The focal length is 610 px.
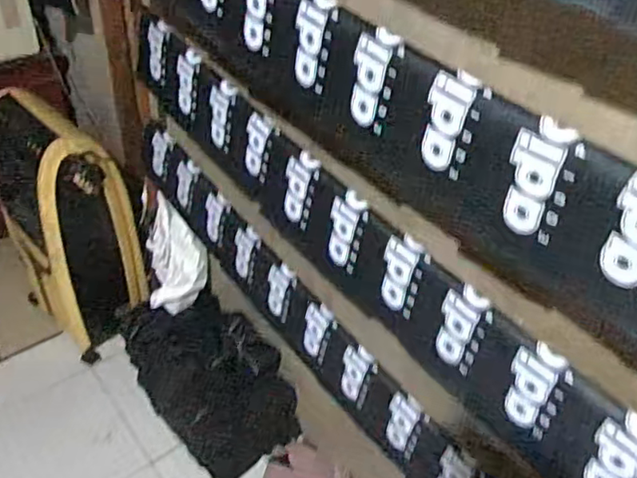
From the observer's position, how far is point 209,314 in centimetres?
169.7

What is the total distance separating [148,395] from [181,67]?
0.909m

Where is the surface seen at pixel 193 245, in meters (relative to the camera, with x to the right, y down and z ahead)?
(-0.335, 0.018, 1.631)

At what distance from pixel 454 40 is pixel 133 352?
1265 millimetres

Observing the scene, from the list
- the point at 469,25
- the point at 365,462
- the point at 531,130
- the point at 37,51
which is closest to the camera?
the point at 531,130

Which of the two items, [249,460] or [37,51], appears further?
[37,51]

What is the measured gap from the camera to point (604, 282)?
659 millimetres

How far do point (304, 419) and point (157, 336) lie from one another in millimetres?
467

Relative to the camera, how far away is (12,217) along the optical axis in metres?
1.686

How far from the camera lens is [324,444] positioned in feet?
5.223

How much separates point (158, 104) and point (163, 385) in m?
0.762

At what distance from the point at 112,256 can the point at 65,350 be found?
307mm

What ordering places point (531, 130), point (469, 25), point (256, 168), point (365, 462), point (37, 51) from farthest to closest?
point (37, 51) → point (365, 462) → point (256, 168) → point (469, 25) → point (531, 130)

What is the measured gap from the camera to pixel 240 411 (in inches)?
64.42

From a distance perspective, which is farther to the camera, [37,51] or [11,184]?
[37,51]

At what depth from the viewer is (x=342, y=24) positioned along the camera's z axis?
826 mm

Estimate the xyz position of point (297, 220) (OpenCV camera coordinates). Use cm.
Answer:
(-3.7, -3.3, 108.6)

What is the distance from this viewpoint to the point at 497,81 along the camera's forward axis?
793mm

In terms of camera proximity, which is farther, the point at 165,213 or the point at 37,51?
the point at 37,51

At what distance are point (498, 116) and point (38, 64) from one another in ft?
5.855

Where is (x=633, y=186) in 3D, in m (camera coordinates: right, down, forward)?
(0.303, -0.050, 0.597)

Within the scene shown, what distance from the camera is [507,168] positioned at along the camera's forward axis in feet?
2.285

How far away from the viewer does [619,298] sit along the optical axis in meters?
0.656
